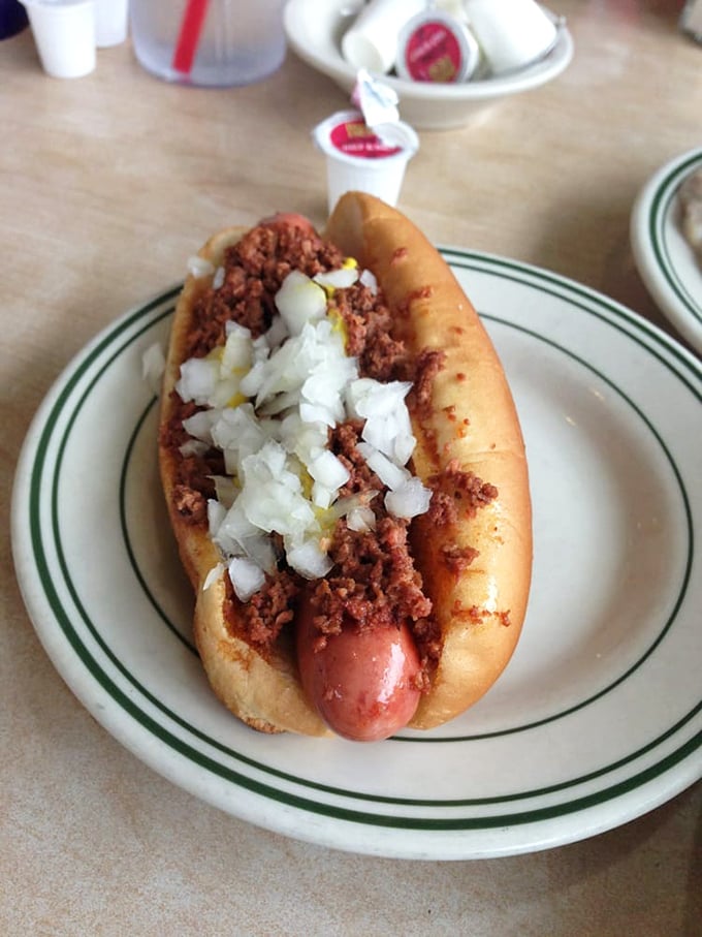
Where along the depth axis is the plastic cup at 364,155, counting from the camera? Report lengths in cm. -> 44.0 cm
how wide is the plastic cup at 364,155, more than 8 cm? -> nope
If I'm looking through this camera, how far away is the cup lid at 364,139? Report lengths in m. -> 0.442 m
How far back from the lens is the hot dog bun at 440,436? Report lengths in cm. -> 34.3 cm
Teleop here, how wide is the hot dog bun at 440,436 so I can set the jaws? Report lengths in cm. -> 9.3 cm
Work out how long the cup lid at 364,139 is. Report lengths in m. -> 0.036 m
